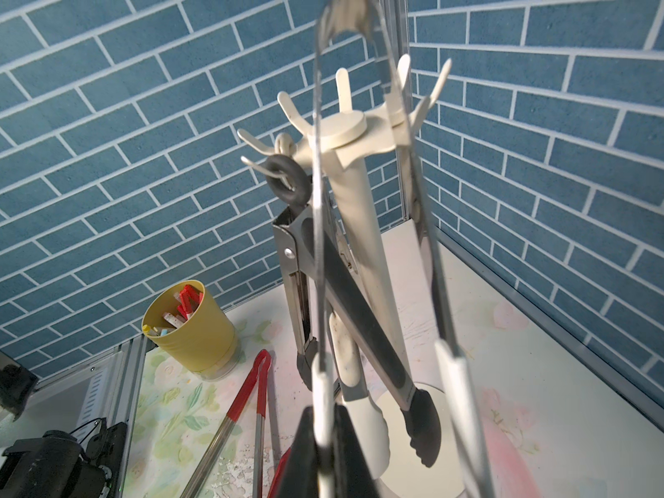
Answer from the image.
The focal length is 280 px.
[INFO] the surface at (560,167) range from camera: 14.7 inches
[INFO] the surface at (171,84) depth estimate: 17.9 inches
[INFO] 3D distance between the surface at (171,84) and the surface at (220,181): 6.7 inches
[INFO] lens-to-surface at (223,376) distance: 21.1 inches
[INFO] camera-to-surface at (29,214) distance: 18.3 inches
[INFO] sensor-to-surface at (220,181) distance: 22.1 inches
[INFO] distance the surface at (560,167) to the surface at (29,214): 32.6 inches
